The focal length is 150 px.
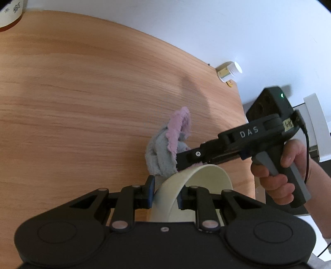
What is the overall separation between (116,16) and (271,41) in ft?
1.296

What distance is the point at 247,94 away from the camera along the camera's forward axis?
0.580 meters

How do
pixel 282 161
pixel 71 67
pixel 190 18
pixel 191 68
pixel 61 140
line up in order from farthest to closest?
pixel 191 68 → pixel 190 18 → pixel 71 67 → pixel 61 140 → pixel 282 161

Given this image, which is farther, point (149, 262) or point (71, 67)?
point (71, 67)

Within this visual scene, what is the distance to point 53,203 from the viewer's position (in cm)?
14.6

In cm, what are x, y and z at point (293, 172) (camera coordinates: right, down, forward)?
(15.3, 3.6, 13.7)

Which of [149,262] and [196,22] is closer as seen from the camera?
[149,262]

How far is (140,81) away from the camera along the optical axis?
26.2 cm

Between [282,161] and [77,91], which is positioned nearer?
[282,161]

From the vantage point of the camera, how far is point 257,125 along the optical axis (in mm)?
126

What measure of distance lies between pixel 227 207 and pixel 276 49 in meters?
0.477

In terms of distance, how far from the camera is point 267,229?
0.048 meters

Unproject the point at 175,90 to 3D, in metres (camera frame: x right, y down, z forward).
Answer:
(0.021, -0.106, 0.306)

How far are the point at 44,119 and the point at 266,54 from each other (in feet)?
1.786

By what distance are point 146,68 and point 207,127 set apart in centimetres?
18.0

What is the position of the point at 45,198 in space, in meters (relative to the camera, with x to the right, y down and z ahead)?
(-0.151, 0.070, 0.141)

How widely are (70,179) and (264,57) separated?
55.0cm

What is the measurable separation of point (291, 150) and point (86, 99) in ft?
0.903

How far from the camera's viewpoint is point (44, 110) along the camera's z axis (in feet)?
0.524

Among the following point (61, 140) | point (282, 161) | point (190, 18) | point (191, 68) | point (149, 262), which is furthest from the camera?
point (191, 68)

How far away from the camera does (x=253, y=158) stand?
0.535 feet

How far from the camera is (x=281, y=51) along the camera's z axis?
0.304 metres

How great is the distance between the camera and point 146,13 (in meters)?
0.241
